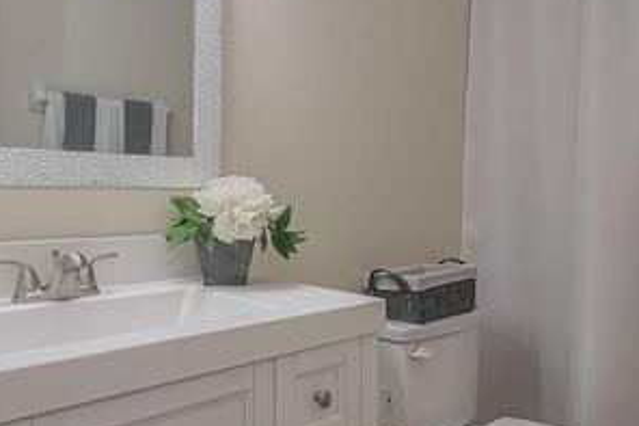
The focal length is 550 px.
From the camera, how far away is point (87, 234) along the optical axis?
1.15 meters

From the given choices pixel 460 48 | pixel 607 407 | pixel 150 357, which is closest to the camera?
pixel 150 357

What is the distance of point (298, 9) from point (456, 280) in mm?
917

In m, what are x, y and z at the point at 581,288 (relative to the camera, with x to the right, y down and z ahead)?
(0.84, 0.24, 1.79)

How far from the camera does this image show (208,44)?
1.31 metres

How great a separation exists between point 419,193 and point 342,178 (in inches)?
15.5

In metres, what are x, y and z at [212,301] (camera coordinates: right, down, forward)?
(-0.23, 0.18, 1.15)

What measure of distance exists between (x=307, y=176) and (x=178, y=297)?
55 cm

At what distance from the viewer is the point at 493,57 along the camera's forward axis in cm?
203

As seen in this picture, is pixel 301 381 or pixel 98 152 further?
pixel 98 152

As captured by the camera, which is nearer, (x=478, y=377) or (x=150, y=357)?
(x=150, y=357)

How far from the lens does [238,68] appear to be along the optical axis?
4.55 ft

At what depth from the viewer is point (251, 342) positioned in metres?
0.86

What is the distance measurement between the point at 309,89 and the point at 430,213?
69cm

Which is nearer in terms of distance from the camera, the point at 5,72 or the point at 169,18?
the point at 5,72

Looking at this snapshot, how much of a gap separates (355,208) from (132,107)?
2.44ft

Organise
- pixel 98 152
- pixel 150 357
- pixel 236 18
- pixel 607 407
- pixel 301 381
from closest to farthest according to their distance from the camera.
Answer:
pixel 150 357
pixel 301 381
pixel 98 152
pixel 236 18
pixel 607 407

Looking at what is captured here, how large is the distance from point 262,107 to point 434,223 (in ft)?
2.79

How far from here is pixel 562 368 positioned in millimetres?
1882

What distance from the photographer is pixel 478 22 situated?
6.79ft

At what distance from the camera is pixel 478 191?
2.09 m

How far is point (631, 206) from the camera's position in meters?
1.69

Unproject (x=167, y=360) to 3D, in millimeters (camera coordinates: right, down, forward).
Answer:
(-211, 200, 756)
